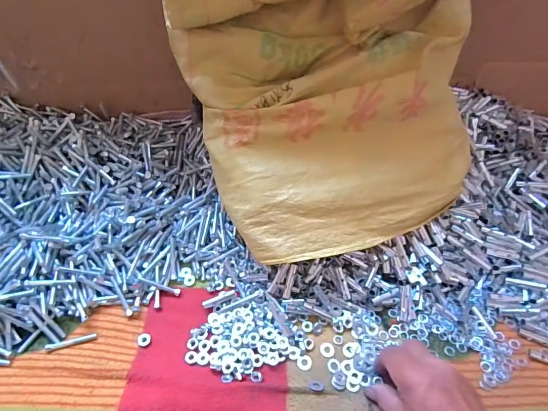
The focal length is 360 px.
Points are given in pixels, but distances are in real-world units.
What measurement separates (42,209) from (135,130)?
7.43 inches

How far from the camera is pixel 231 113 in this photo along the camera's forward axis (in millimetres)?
444

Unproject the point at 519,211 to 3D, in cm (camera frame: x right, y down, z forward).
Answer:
(36.6, 0.9, 53.1)

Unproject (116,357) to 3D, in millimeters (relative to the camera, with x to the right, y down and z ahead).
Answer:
(-189, 182, 427)

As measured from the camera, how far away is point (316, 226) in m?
0.442

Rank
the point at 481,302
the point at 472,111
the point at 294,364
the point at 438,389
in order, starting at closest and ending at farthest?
the point at 438,389
the point at 294,364
the point at 481,302
the point at 472,111

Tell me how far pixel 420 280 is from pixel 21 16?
0.666 m

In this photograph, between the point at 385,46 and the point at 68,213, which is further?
the point at 68,213

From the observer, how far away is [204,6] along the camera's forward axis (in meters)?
0.378

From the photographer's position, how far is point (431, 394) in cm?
32.7

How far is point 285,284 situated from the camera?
0.464 meters

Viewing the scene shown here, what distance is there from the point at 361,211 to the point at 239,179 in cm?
15.8

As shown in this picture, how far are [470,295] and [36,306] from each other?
56.2 centimetres

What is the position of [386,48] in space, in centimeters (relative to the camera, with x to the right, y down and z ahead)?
(13.9, -19.3, 43.7)

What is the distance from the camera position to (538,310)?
1.475ft

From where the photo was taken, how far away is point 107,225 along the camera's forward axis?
0.506m

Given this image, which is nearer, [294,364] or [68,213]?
[294,364]

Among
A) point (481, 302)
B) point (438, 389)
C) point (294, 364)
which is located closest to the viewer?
point (438, 389)

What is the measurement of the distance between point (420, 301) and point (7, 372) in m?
0.505

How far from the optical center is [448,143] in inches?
18.78

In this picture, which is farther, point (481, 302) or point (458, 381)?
point (481, 302)

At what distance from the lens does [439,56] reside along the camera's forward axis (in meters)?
0.443

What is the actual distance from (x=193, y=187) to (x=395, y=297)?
334mm
